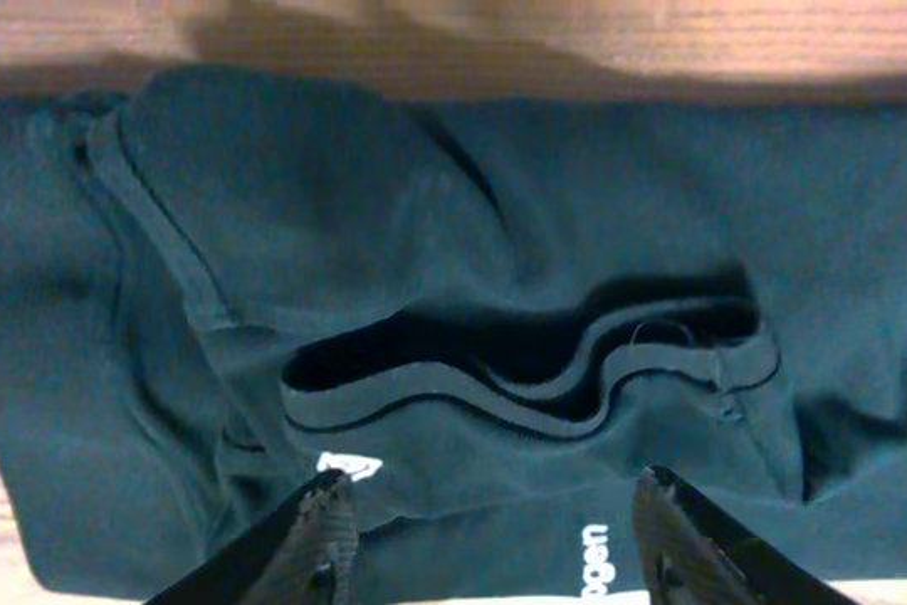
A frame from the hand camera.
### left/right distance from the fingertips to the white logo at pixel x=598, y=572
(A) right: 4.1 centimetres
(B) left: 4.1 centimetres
(A) right: 4.1 centimetres

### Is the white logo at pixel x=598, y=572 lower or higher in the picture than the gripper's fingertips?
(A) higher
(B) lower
(B) lower

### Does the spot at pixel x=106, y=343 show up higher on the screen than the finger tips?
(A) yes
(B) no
(A) yes

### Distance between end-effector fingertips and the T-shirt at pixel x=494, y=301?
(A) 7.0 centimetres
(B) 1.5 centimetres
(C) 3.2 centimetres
(A) 7.0 centimetres

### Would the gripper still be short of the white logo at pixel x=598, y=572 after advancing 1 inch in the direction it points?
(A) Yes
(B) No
(A) Yes

